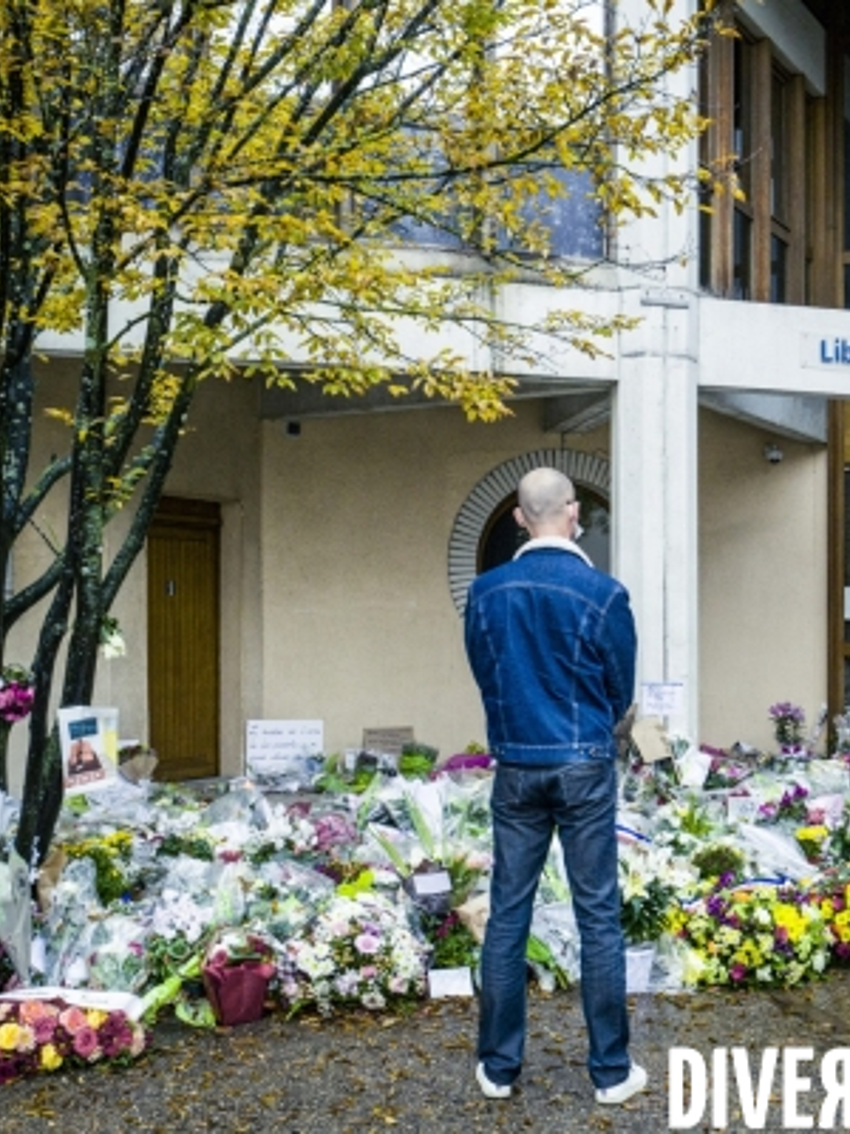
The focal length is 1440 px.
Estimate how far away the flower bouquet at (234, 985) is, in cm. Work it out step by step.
Edge pixels: (238, 932), (238, 1026)
Physical span ≈ 29.8 cm
Span in the image = 1026 − 932 = 94 px
Depth = focal length × physical span / span in the image = 1440 × 29.8 / 94 = 456.5 cm
